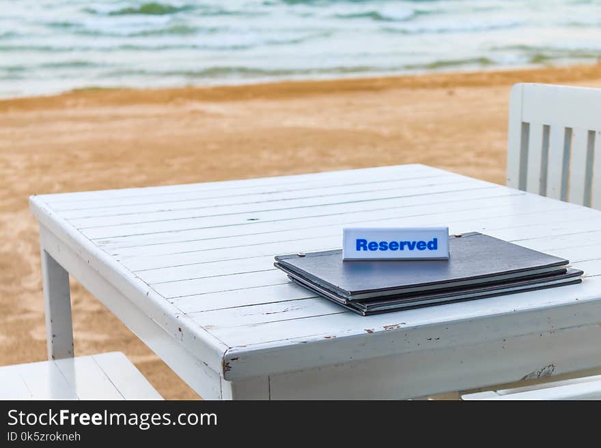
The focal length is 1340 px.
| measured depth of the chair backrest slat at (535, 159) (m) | 2.61 |
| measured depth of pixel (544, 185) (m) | 2.60 |
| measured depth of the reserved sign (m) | 1.70 |
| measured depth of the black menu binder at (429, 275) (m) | 1.65 |
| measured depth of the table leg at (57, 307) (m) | 2.32 |
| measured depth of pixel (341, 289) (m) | 1.60 |
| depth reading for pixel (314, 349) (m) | 1.52 |
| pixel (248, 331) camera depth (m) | 1.55 |
